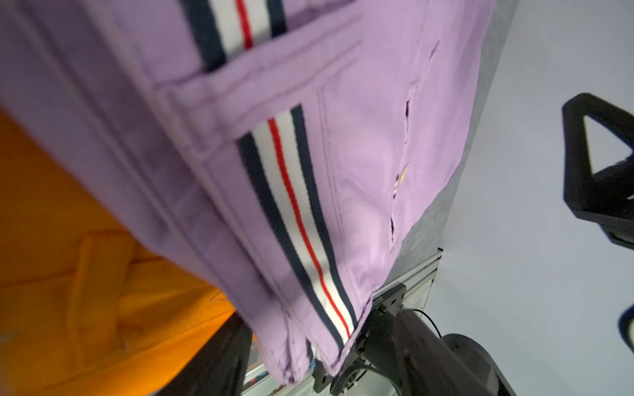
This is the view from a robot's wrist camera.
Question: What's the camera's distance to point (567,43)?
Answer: 38.3 centimeters.

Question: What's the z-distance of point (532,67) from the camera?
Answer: 41.6 centimeters.

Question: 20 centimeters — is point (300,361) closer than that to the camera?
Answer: Yes.

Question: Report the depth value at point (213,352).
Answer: 6.9 centimeters.

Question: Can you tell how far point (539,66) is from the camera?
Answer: 40.9 centimeters.

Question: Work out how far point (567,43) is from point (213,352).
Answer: 63.5 centimeters.

